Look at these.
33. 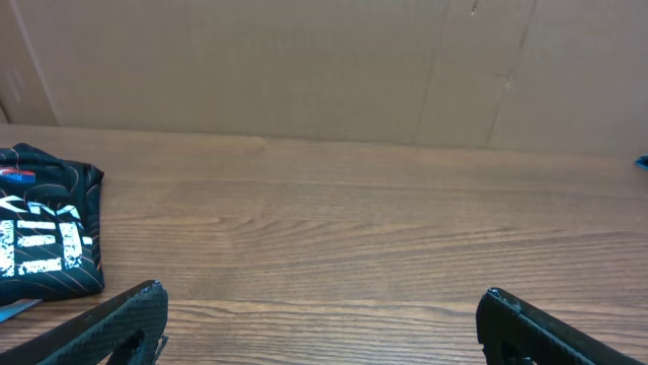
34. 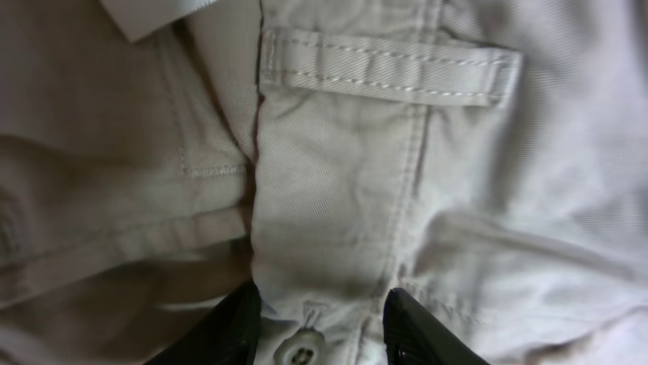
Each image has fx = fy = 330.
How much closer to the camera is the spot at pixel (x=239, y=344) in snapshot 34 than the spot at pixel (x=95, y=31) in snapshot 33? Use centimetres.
43.6 cm
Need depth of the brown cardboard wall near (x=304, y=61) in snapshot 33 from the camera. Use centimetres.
54.7 cm
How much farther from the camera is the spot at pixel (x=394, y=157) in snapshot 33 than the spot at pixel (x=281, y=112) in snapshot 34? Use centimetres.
49.8 cm
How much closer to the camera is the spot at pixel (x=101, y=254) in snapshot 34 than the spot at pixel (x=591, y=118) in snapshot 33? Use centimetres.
54.2 cm
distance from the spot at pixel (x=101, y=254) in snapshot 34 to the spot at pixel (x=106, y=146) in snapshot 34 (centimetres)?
2.9 cm
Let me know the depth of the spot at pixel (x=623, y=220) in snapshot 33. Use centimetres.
45.8 cm
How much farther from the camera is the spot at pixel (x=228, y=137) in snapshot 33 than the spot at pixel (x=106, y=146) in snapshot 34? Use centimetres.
52.0 cm
